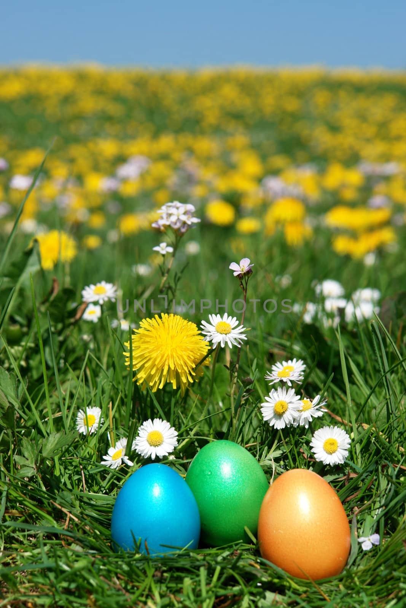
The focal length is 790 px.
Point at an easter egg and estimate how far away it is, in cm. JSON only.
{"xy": [304, 526], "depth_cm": 39.2}
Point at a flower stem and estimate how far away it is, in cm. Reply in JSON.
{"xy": [238, 351], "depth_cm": 41.6}
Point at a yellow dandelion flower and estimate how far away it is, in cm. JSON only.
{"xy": [166, 351], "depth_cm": 42.5}
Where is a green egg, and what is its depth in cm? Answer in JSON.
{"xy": [227, 492], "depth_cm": 40.9}
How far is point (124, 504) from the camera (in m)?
0.398
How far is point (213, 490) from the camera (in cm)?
41.1
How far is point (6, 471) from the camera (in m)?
0.420
